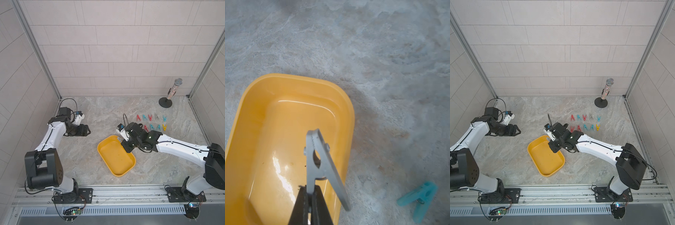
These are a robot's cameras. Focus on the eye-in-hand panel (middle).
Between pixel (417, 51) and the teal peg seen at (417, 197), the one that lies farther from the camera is pixel (417, 51).
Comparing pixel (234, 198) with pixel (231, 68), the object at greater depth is pixel (231, 68).
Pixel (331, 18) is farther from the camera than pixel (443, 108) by 0.04 m.
